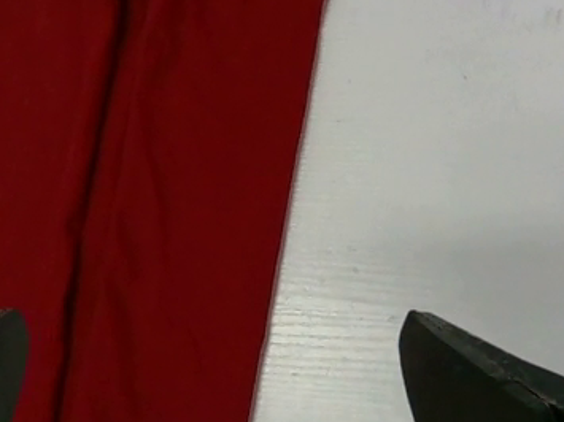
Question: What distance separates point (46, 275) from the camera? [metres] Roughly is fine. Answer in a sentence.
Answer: That's 0.34 meters.

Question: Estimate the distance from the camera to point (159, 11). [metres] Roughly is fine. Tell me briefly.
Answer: Estimated at 0.37 meters.

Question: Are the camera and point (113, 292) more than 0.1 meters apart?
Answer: yes

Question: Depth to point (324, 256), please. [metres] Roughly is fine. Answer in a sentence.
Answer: That's 0.32 meters.

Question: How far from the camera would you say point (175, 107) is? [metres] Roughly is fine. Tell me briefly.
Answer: Roughly 0.36 meters.

